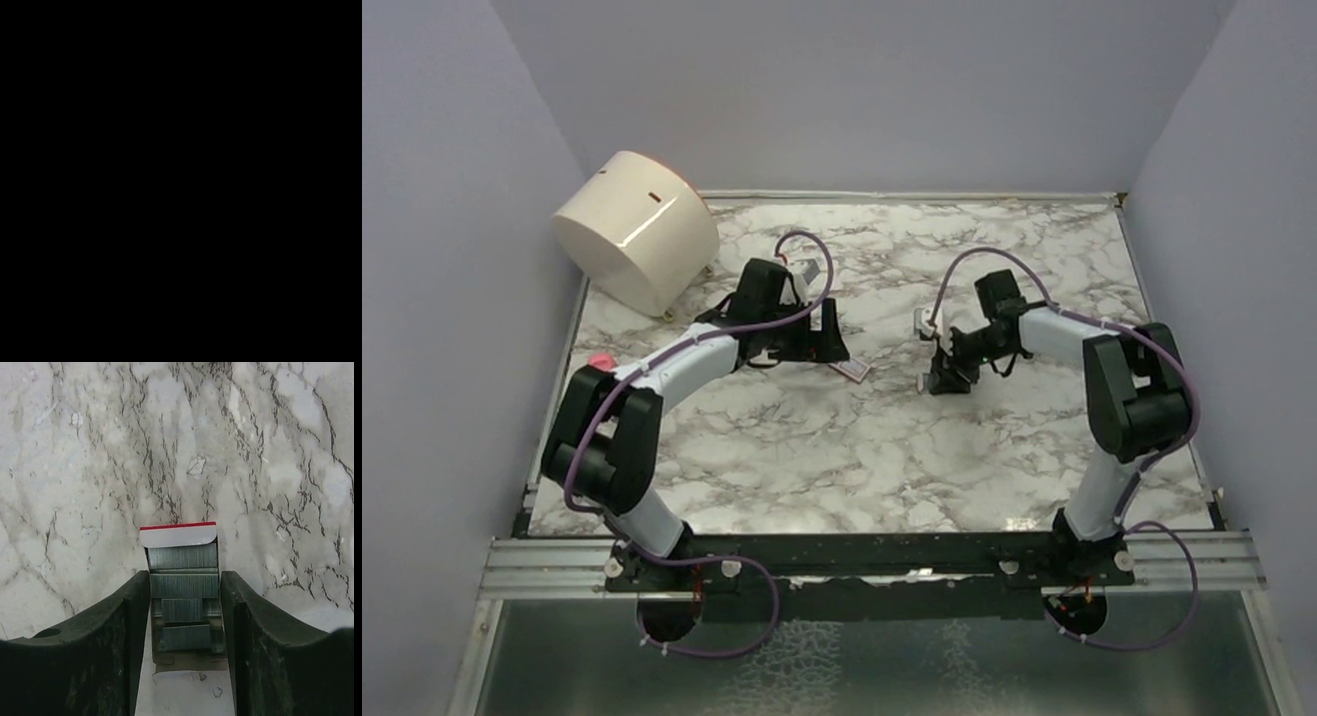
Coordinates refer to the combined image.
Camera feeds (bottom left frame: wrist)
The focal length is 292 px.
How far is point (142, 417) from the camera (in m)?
0.150
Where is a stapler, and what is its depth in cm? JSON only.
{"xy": [177, 535], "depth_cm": 13.8}
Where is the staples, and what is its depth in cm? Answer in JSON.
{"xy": [181, 555], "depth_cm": 14.2}
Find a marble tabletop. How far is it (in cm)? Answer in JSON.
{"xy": [316, 472], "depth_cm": 14.6}
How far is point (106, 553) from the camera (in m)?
0.155
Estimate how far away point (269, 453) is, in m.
0.147
